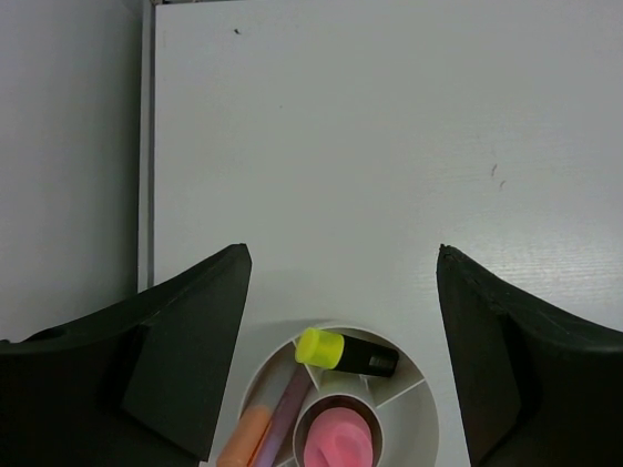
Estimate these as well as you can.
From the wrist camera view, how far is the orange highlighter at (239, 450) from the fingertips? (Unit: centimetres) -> 21.3
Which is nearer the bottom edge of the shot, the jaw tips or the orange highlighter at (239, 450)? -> the orange highlighter at (239, 450)
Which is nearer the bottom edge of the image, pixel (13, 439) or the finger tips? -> pixel (13, 439)
